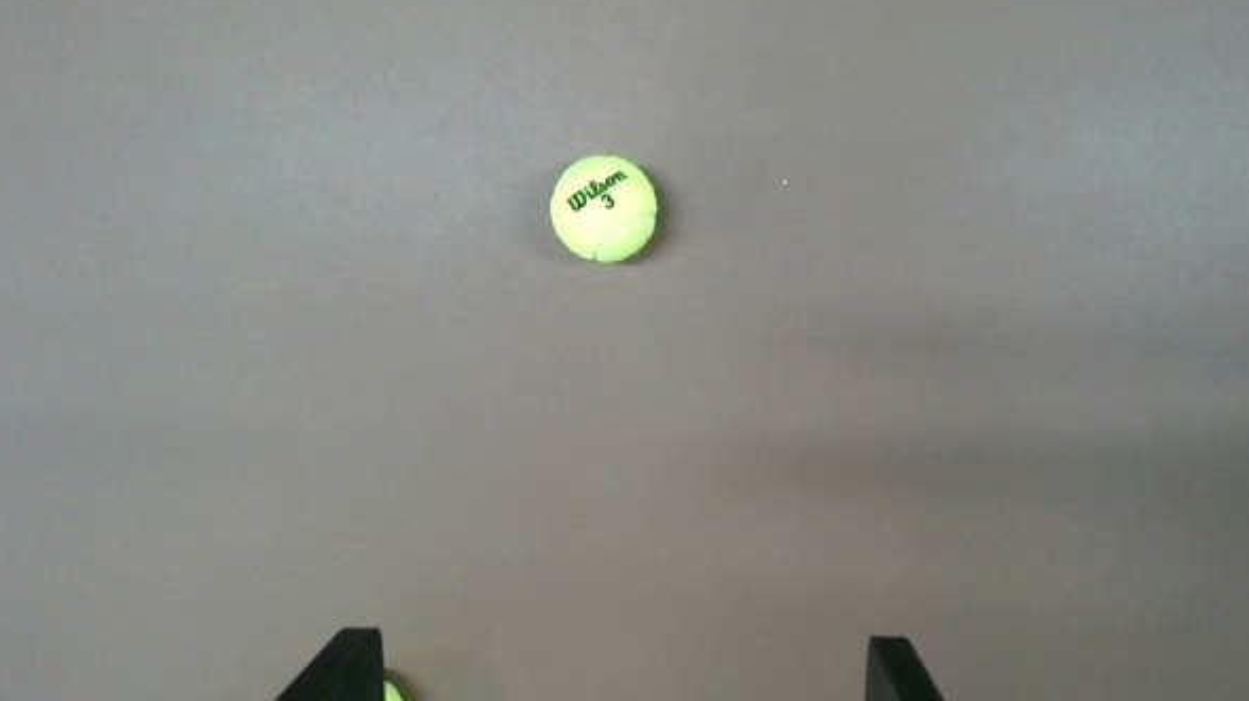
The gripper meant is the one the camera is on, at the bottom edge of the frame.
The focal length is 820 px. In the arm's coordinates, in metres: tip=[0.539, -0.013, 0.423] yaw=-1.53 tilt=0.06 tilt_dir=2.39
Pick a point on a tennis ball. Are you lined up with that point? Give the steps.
Tennis ball: pixel (602, 208)
Spot straight below the gripper: (687, 381)
Gap right in the image ≈ -0.049 m
Gap up in the image ≈ 0.119 m
Image right, in the arm's axes = (cos(yaw), sin(yaw)) = (cos(-1.53), sin(-1.53)) = (0.041, -0.999)
Image up, in the arm's axes = (-sin(yaw), cos(yaw)) = (0.999, 0.041)
Move = gap right × image right + gap up × image up = -0.049 × (0.041, -0.999) + 0.119 × (0.999, 0.041) = (0.117, 0.054) m
Goal = tip + move = (0.539, -0.013) + (0.117, 0.054) = (0.656, 0.041) m
Distance to move = √(0.117² + 0.054²) = 0.129 m
Lined up (within 0.02 m)? 0.129 ≥ 0.02, so no
